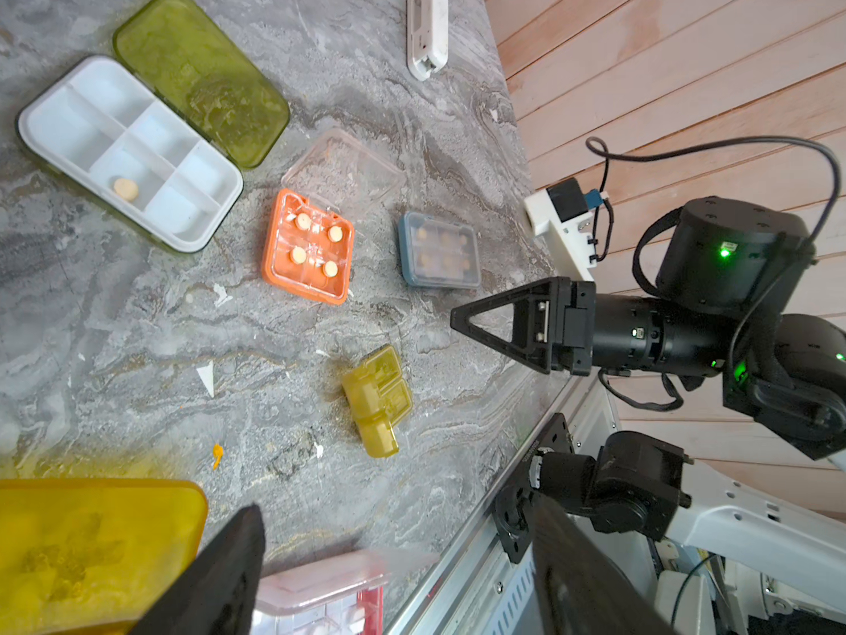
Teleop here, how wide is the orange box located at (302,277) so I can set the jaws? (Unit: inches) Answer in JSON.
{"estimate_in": 2.6}
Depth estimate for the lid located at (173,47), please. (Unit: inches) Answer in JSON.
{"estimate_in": 9.6}
